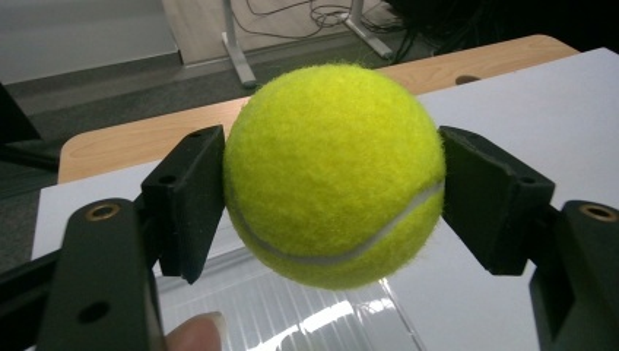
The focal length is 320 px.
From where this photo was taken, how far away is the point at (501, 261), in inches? The point at (501, 261) lies at roughly 3.0 inches from the camera.
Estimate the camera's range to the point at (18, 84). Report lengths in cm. Along the camera's viewing axis, the point at (18, 84) is 148.6 centimetres out.
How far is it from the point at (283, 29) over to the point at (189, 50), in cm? The distance separating the point at (283, 29) and the point at (189, 50) is roughly 60.4 centimetres.
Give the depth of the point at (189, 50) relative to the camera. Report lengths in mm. The depth of the point at (189, 50) is 1785 millimetres.
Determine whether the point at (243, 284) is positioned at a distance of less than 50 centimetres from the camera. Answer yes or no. Yes.
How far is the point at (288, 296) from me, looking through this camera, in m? From the lens, the point at (288, 296) is about 0.240 metres away.
